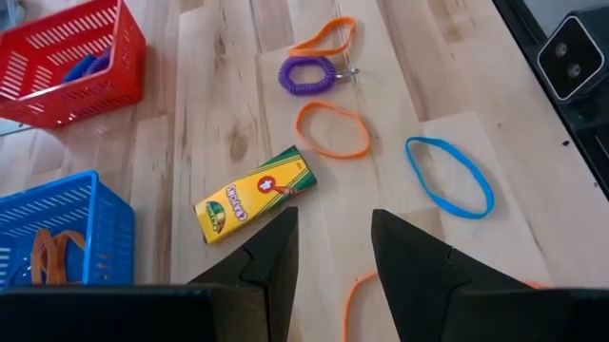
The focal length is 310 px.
At what distance from the camera does the crayon packet at pixel (255, 195) appear? A rough figure will do.
The crayon packet at pixel (255, 195) lies at roughly 24cm from the camera.
Looking at this photo, would you say pixel (69, 174) is nearer to the camera than pixel (322, 182)? Yes or no?
No.
Farther one, pixel (520, 201) or pixel (454, 122)?
Between pixel (520, 201) and pixel (454, 122), the more distant from the lens is pixel (454, 122).
Is pixel (498, 253) nearer the camera than pixel (184, 219) is? Yes or no?
Yes.
Is the separation between pixel (444, 212) and the camera under 10cm? Yes or no?
No.
